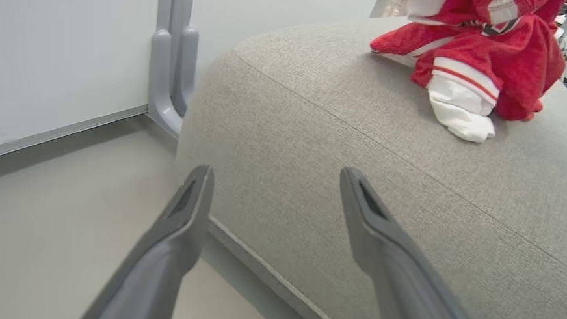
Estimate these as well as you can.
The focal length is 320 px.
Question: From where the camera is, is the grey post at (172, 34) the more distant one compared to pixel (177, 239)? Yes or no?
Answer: yes

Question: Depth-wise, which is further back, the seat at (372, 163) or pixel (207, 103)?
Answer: pixel (207, 103)

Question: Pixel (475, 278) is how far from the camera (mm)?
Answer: 279 millimeters

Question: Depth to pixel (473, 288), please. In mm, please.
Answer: 280 millimeters

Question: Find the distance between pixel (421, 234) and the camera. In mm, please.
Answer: 295 millimeters

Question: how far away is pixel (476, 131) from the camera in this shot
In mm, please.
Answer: 323 millimeters

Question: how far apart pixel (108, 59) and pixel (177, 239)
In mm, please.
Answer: 597 millimeters

